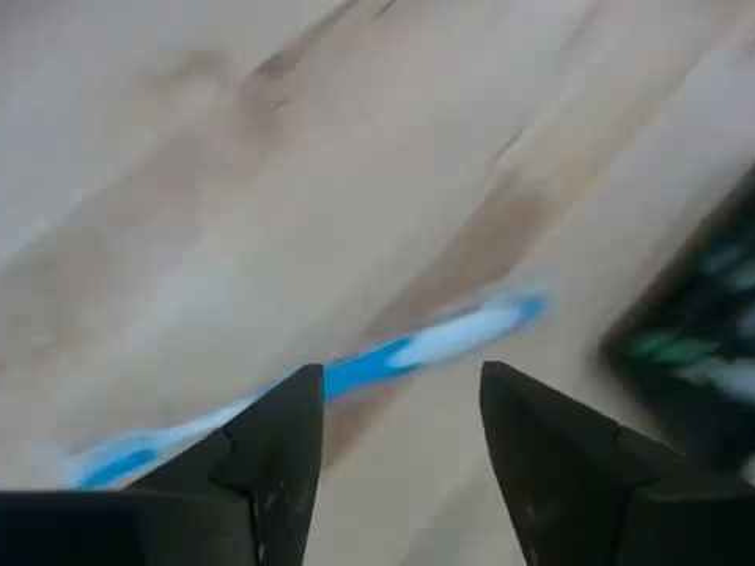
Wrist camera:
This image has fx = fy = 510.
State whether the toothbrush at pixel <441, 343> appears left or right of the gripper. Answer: right
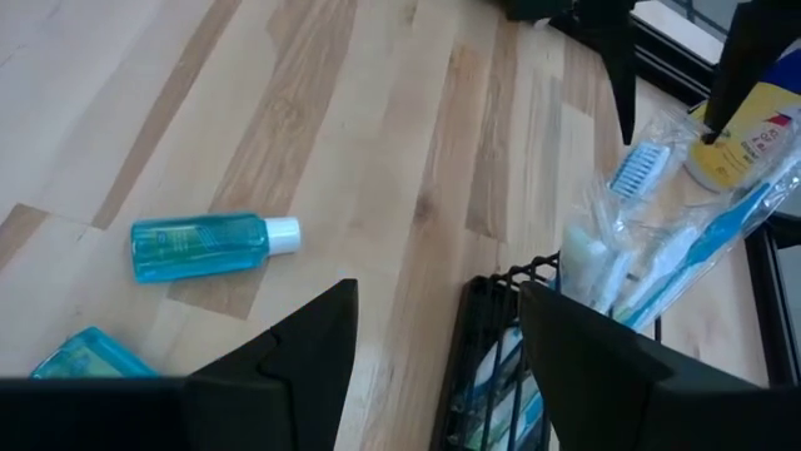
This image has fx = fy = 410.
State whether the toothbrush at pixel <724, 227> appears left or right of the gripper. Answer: right
